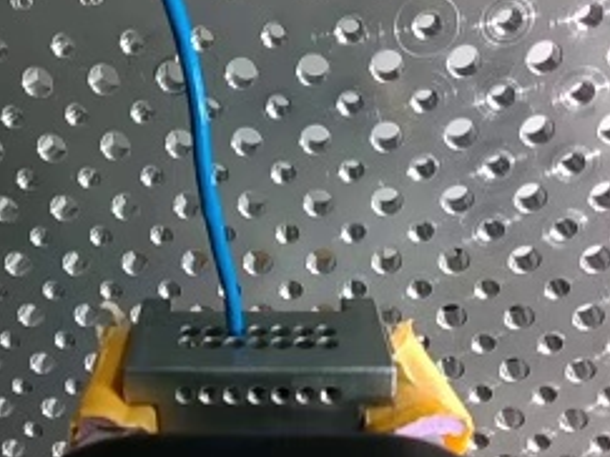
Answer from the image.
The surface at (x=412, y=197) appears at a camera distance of 0.23m.
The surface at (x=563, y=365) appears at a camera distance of 0.25m.
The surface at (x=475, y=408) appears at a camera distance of 0.26m.
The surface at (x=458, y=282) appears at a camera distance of 0.24m.
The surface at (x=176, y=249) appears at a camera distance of 0.24m.
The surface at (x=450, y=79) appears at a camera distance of 0.21m.
